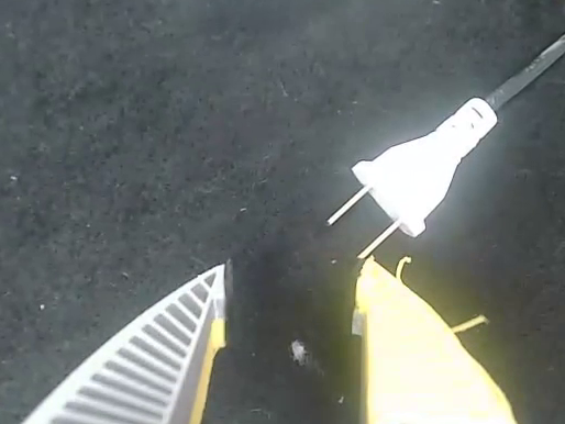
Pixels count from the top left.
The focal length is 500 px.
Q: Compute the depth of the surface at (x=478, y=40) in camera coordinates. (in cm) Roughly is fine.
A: 14cm.
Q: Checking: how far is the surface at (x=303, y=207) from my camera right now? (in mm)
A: 138mm.
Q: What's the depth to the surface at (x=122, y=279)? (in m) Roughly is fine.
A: 0.13m.
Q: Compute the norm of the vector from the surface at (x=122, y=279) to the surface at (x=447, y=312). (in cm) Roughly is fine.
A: 9cm.
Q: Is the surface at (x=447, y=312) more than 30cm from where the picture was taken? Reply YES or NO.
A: NO.
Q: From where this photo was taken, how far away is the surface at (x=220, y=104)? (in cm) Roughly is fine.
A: 13cm.
